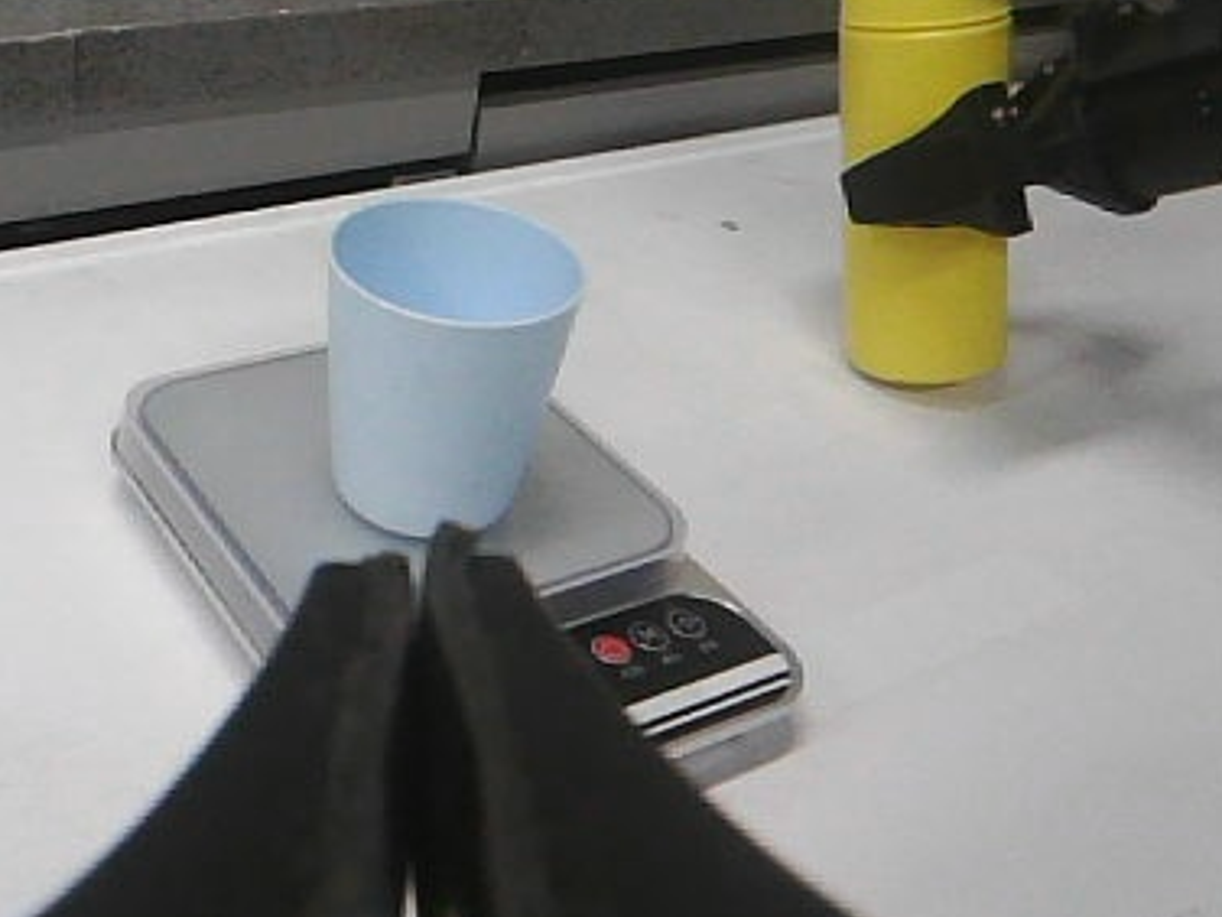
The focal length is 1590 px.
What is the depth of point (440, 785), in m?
0.104
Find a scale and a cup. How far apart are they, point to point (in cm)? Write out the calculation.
Scale: at (219, 447), depth ≈ 50.1 cm
Cup: at (456, 294), depth ≈ 49.0 cm
Difference across the image ≈ 8.8 cm
Depth difference = 50.1 - 49.0 = 1.1 cm
Distance = sqrt(difference across the image^2 + depth difference^2) = sqrt(8.8^2 + 1.1^2) = 8.9 cm
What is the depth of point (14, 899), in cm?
38.7
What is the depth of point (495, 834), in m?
0.082
